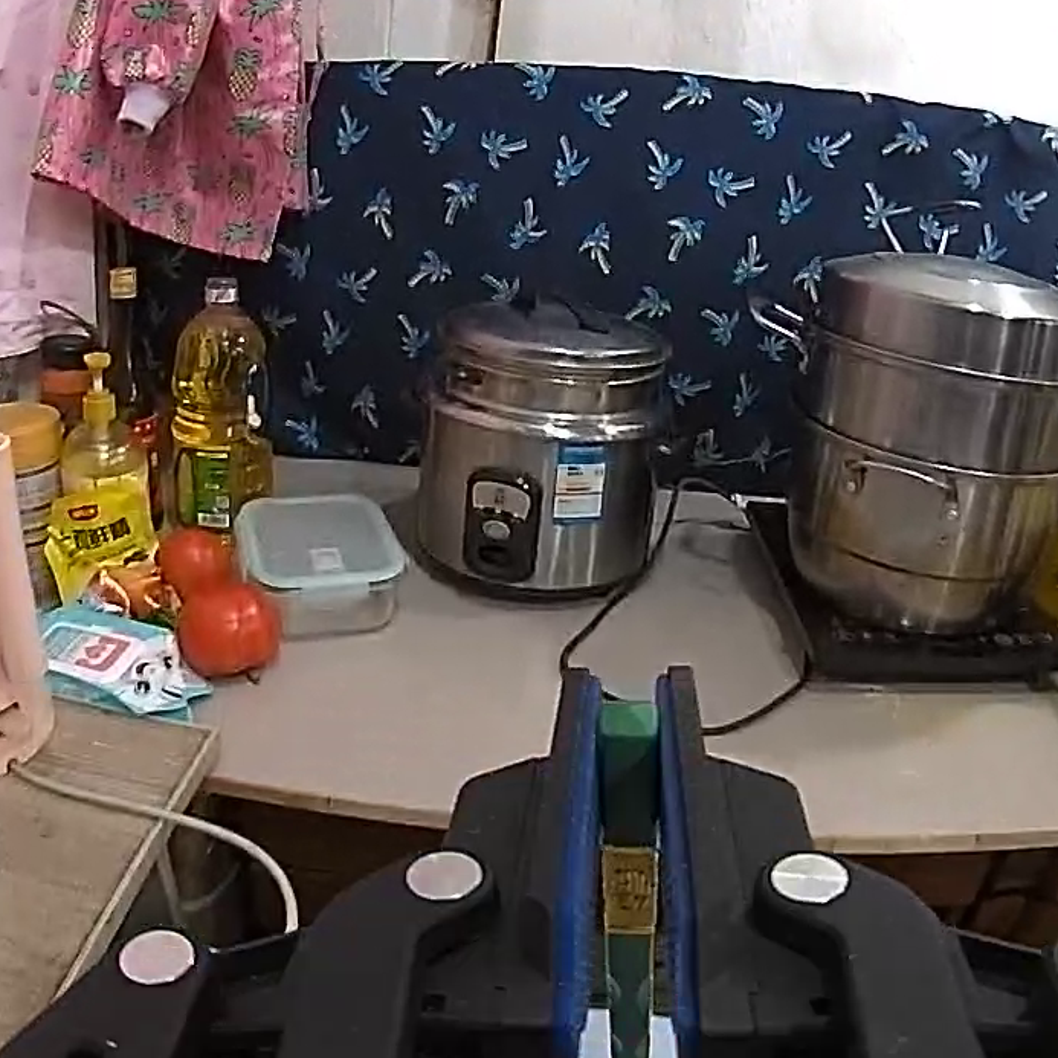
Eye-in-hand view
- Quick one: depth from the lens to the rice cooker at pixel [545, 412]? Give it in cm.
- roughly 86.4 cm
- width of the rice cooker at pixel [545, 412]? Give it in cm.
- roughly 22.3 cm
